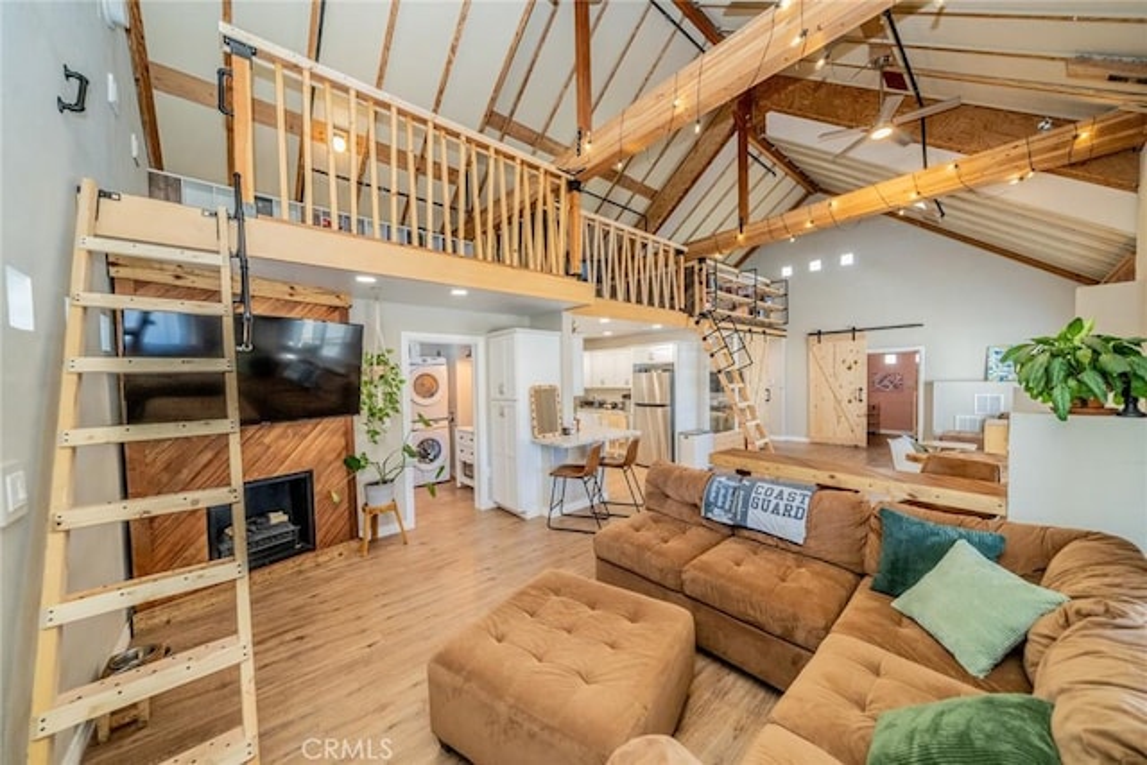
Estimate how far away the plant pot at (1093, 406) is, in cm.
191.6
